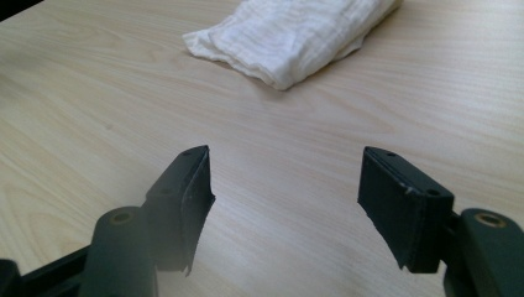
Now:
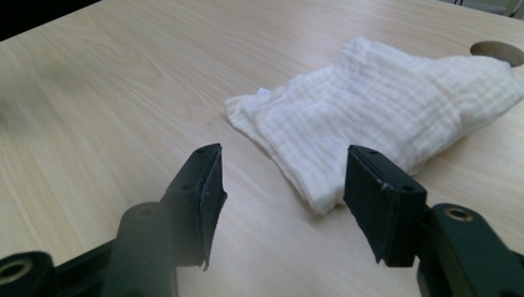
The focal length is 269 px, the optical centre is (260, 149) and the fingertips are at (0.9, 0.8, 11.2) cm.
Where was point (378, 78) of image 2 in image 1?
out of view
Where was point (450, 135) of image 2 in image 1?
[374, 4]
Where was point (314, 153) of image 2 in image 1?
[268, 50]
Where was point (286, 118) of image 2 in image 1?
[239, 32]
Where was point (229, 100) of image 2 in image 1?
[186, 35]
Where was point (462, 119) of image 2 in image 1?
out of view
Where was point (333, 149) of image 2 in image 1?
[282, 41]
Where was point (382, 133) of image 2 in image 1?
[318, 13]
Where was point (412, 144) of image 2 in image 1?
[343, 15]
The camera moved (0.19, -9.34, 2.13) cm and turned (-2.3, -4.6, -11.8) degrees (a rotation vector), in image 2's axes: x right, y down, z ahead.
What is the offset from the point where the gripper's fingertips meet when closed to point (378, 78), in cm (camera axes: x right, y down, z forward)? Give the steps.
Match in image 1: out of view, so can't triangulate
Depth by eye ~ 20.9 cm
Right of the camera = (x - centre x) * depth / focal length = (378 - 260) * 20.9 / 269 = 9.2 cm
Down from the camera = (y - centre y) * depth / focal length = (78 - 149) * 20.9 / 269 = -5.5 cm
Offset = (right, down, depth) - fingertips = (9.2, -5.5, 20.9) - (0.9, 0.8, 11.2) = (8.3, -6.3, 9.7) cm
Between the fingers? no
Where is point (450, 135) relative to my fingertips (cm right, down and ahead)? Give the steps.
Match in image 1: (374, 4)
Lens distortion: small
With the camera's turn undone = (374, 4) rotated by (2.3, 4.6, 11.8) degrees = (434, 14)
Disparity in y = 14 - 135 = -121 px
Pixels from centre = 14 - 149 = -135 px
Depth = (focal length * move down - pixels from centre * move ahead) / disparity = (269 * (-9.34) - (-135) * 2.13) / (-121) = (-2512.46 - (-287.55)) / (-121) = -2224.91 / (-121) = 18.4 cm
Right of the camera = (x - centre x) * depth / focal length = (450 - 260) * 18.4 / 269 = 13.0 cm
Down from the camera = (y - centre y) * depth / focal length = (135 - 149) * 18.4 / 269 = -1.0 cm
Offset = (right, down, depth) - fingertips = (13.0, -1.0, 18.4) - (0.9, 0.8, 11.2) = (12.1, -1.8, 7.2) cm
Between the fingers? no
